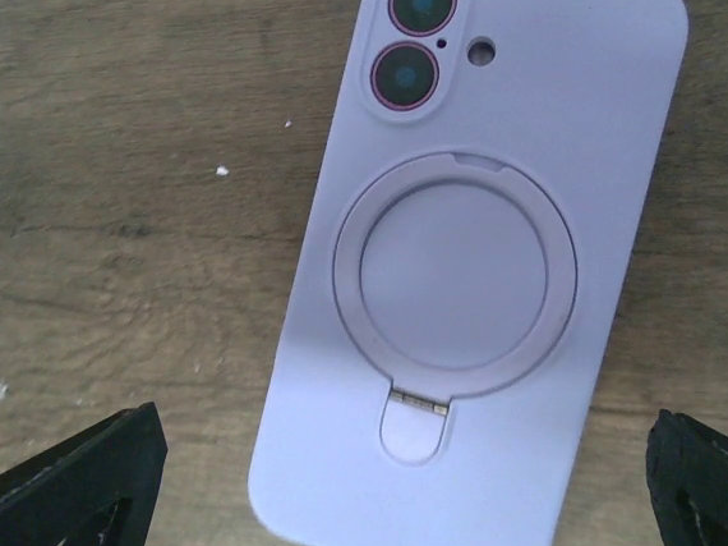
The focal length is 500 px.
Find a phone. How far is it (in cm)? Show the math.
Location: (508, 82)
Opposite edges: (309, 220), (619, 297)
Size in pixels = sqrt((619 - 309)**2 + (297 - 220)**2) = 319 px
Actual size ~ 7.5 cm
Depth = focal length * actual size / size in pixels = 500 * 7.5 / 319 = 11.8 cm
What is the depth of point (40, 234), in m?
0.150
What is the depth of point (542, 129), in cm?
11.2
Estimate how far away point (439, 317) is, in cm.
11.6
